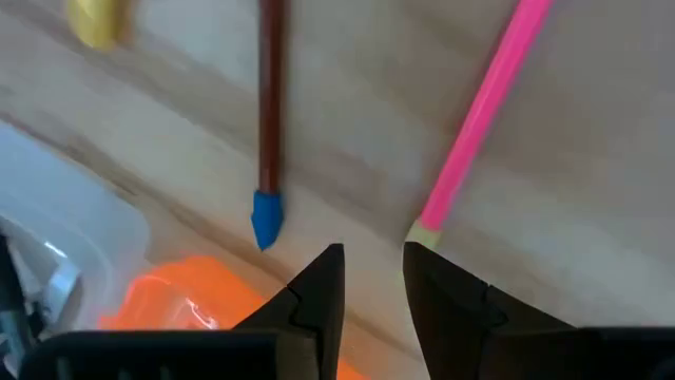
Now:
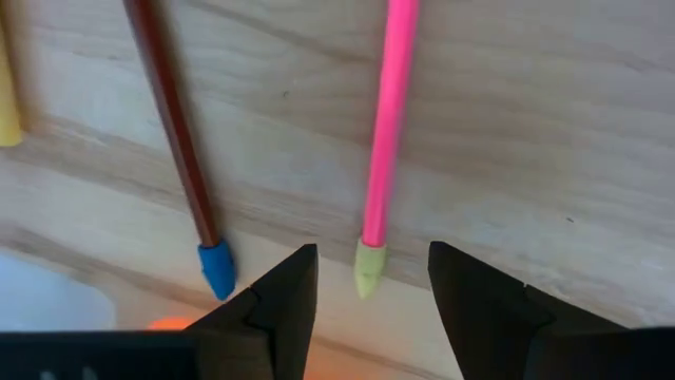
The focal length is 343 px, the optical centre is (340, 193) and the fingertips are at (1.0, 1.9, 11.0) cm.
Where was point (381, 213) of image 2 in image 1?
[446, 199]
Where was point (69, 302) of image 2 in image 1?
[106, 219]
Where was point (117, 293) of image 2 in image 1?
[155, 220]
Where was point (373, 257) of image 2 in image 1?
[428, 239]
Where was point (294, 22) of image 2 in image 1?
out of view
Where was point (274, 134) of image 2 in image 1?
[362, 99]
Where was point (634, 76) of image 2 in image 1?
out of view
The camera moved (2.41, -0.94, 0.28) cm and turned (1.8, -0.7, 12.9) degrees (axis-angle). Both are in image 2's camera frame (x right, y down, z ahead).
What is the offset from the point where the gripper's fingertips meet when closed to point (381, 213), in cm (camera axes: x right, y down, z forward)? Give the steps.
Same point in image 1: (446, 199)
Lens distortion: small
Corrected for the turn = (446, 199) rotated by (-1.8, 0.7, -12.9) degrees = (450, 185)
Disparity in x = 450 - 381 = 69 px
Pixels from centre = 450 - 340 = 110 px
Depth = (focal length * move right - pixels from centre * move ahead) / disparity = (343 * 2.41 - 110 * 0.28) / 69 = (826.63 - 30.8) / 69 = 795.83 / 69 = 11.5 cm
Right of the camera = (x - centre x) * depth / focal length = (381 - 340) * 11.5 / 343 = 1.4 cm
Down from the camera = (y - centre y) * depth / focal length = (213 - 193) * 11.5 / 343 = 0.7 cm
Offset = (right, down, depth) - fingertips = (1.4, 0.7, 11.5) - (1.0, 1.9, 11.0) = (0.4, -1.2, 0.5) cm
Between the fingers? maybe
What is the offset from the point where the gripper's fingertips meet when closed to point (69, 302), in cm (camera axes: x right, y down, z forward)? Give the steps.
Same point in image 1: (106, 219)
Lens distortion: small
Corrected for the turn = (106, 219) rotated by (-1.8, 0.7, -12.9) degrees = (124, 281)
Disparity in x = 124 - 69 = 55 px
Pixels from centre = 124 - 340 = -216 px
Depth = (focal length * move right - pixels from centre * move ahead) / disparity = (343 * 2.41 - (-216) * 0.28) / 55 = (826.63 - (-60.48)) / 55 = 887.11 / 55 = 16.1 cm
Right of the camera ≈ -12.9 cm
Down from the camera ≈ 5.2 cm
Offset = (right, down, depth) - fingertips = (-12.9, 5.2, 16.1) - (1.0, 1.9, 11.0) = (-13.9, 3.3, 5.1) cm
Between the fingers? no
